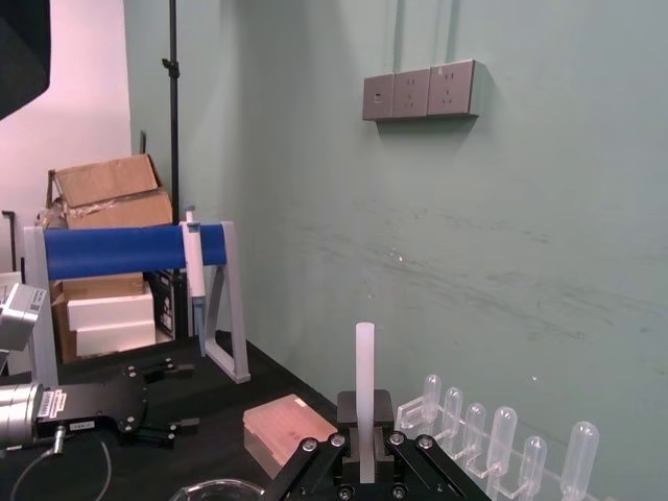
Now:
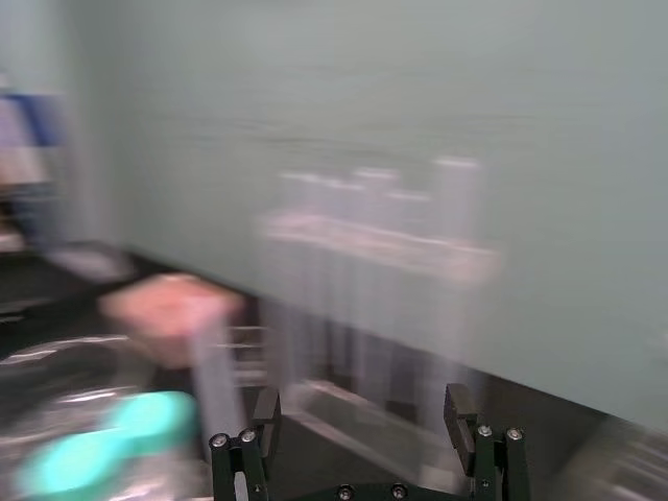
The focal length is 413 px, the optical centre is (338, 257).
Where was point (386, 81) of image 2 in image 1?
[505, 235]
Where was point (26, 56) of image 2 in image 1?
[195, 158]
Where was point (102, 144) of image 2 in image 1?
[238, 234]
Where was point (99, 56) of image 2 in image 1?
[251, 167]
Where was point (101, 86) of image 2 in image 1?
[247, 189]
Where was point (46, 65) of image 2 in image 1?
[208, 166]
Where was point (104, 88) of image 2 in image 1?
[250, 191]
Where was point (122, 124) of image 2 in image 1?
[258, 222]
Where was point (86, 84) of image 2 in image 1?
[235, 185]
